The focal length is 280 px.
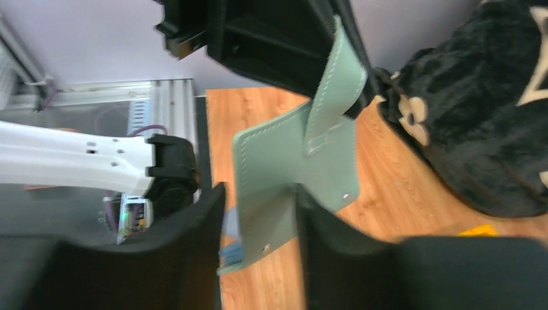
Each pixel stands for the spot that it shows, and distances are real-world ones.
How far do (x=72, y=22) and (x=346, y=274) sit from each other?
62.8cm

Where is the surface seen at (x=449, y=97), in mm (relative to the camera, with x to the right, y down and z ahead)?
(299, -94, 462)

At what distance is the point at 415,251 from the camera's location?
3.3 cm

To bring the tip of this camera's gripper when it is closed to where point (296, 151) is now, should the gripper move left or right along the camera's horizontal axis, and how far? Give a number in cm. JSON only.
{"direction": "right", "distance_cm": 1.9}

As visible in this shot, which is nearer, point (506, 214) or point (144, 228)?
point (144, 228)

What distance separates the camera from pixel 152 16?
0.51m

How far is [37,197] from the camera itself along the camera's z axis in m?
0.45

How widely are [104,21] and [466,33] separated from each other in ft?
2.08

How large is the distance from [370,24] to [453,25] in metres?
0.22

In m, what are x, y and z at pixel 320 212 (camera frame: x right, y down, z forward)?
(0.018, 0.021, 0.100)

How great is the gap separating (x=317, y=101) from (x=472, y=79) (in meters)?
0.43

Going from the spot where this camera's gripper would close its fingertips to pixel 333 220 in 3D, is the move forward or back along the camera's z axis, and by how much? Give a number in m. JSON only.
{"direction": "back", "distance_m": 0.056}

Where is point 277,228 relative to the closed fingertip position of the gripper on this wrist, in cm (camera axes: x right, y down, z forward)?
(0.9, 2.3, 1.0)

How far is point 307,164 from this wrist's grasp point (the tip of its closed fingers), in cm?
3.0

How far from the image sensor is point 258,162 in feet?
0.43

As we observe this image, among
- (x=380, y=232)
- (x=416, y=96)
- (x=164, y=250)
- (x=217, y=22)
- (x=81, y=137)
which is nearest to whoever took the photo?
(x=164, y=250)

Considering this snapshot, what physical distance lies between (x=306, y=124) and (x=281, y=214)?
52mm

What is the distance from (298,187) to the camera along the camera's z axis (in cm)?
13.6

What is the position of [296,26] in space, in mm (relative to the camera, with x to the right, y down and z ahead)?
(11, -57, 125)

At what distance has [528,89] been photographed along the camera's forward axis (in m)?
0.38

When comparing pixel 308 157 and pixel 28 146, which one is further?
pixel 28 146

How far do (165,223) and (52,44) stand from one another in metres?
0.61

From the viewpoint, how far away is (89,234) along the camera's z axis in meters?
0.43

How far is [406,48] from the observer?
68.5cm

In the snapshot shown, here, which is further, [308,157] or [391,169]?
[391,169]

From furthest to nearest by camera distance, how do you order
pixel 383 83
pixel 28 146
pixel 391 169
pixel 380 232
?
pixel 383 83 → pixel 391 169 → pixel 380 232 → pixel 28 146

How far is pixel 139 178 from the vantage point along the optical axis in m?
0.33
